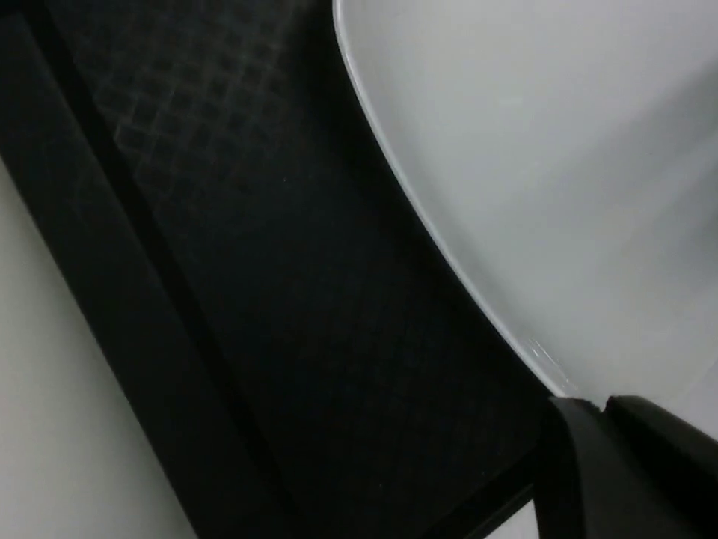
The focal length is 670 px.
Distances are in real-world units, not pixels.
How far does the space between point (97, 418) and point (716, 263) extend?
0.300 metres

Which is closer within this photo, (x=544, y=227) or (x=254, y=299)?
(x=254, y=299)

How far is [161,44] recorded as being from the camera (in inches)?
9.41

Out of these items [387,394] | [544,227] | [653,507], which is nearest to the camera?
[653,507]

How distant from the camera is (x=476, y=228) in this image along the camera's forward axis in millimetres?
294

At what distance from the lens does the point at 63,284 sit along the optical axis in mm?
224

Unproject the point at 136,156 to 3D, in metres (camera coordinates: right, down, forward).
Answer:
(-0.076, -0.039, 0.229)

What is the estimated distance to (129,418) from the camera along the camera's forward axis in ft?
0.748

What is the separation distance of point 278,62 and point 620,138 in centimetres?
17.5

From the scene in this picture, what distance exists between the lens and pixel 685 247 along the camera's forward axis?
1.122 feet

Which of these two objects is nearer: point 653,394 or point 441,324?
point 441,324

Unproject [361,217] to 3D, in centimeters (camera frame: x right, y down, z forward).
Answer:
(0.1, -2.0, 26.4)

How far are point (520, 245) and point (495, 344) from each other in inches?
1.94

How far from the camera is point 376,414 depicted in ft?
0.832

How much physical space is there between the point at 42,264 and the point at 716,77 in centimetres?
34.2

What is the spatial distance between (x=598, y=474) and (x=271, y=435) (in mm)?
156

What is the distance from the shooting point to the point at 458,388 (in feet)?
0.889

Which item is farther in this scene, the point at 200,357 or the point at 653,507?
the point at 200,357

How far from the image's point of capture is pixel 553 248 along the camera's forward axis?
31.0 cm

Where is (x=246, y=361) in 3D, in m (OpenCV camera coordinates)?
(-0.039, 0.032, 0.234)

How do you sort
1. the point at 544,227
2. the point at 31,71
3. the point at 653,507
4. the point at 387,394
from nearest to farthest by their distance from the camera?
the point at 653,507
the point at 31,71
the point at 387,394
the point at 544,227

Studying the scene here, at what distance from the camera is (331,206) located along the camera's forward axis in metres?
0.259

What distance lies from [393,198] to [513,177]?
65mm
